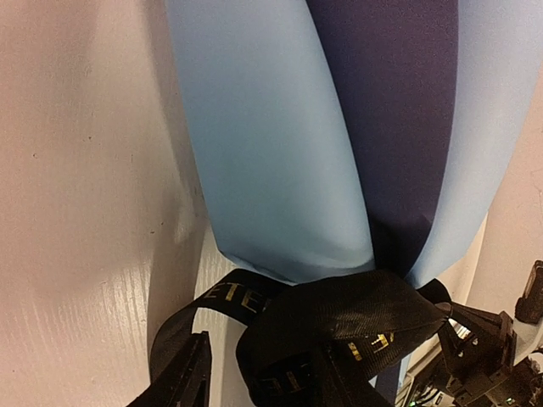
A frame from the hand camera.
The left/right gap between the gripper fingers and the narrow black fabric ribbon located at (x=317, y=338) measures 16 millimeters right.
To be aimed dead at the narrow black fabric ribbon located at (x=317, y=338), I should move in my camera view up.
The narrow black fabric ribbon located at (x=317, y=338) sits 79 millimeters from the camera.
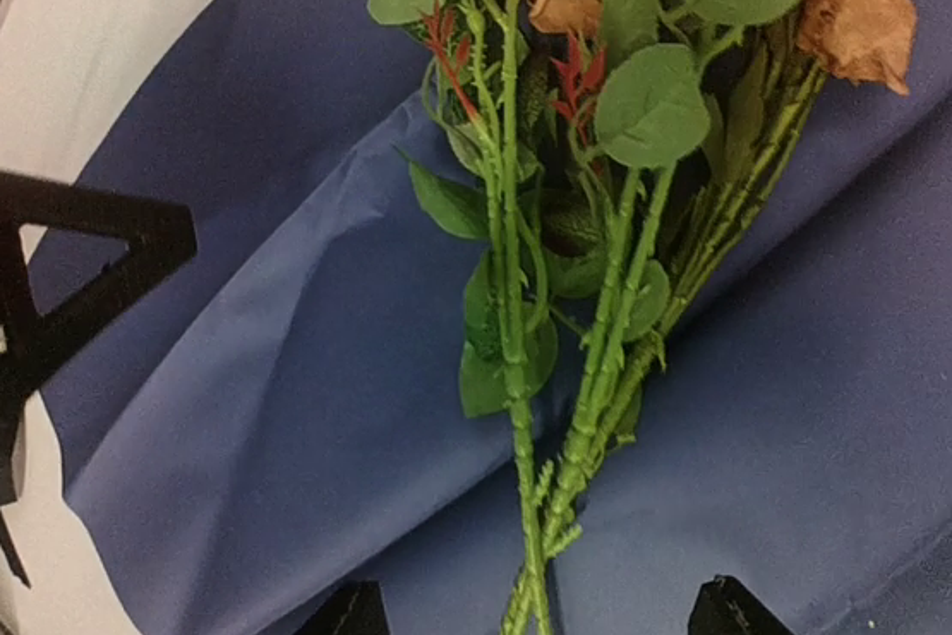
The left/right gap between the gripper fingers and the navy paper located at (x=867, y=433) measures 111 millimeters right.
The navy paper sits 178 millimeters from the camera.
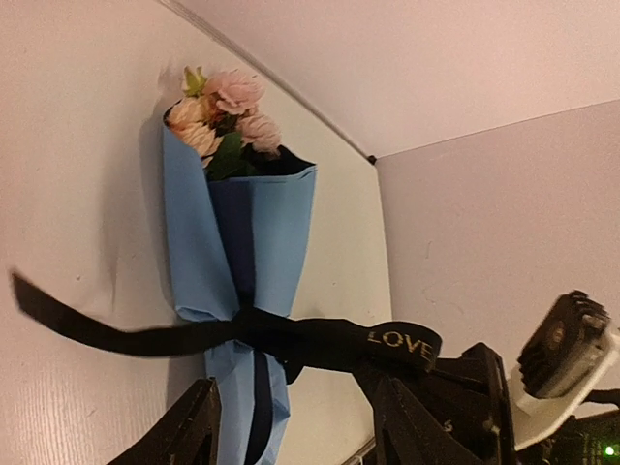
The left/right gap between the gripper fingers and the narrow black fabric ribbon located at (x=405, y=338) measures 50 millimeters right.
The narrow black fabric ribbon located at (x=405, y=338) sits 151 millimeters from the camera.
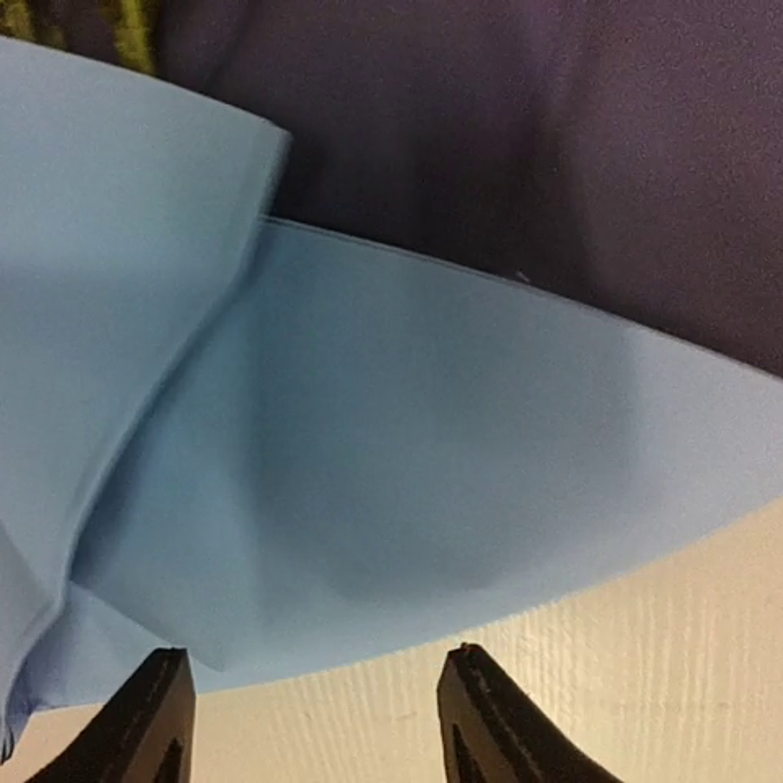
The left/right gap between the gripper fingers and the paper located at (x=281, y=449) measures 12 millimeters left.
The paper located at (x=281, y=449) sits 177 millimeters from the camera.
